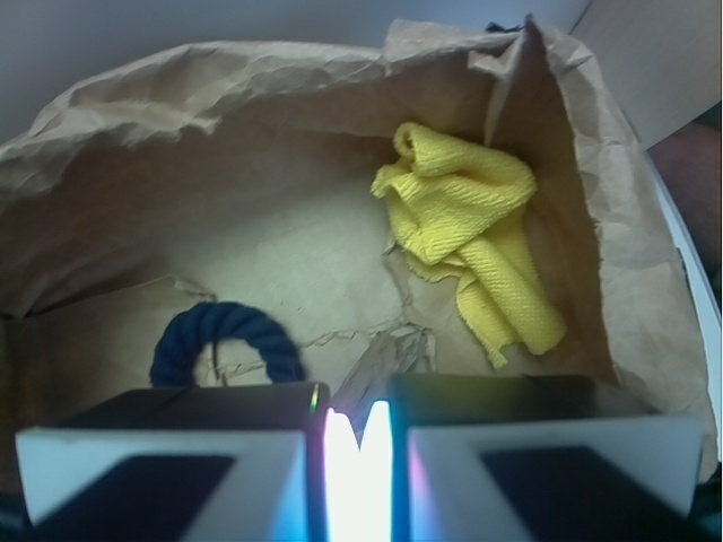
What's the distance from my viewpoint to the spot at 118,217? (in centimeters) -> That's 16.6 centimeters.
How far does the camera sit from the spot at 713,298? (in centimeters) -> 20.0 centimeters.
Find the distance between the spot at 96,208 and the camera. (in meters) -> 0.149 meters.
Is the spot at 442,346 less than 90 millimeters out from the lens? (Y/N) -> N
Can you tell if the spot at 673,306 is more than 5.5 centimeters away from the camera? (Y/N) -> Y
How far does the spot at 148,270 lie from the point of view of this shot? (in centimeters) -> 19.2 centimeters or so.
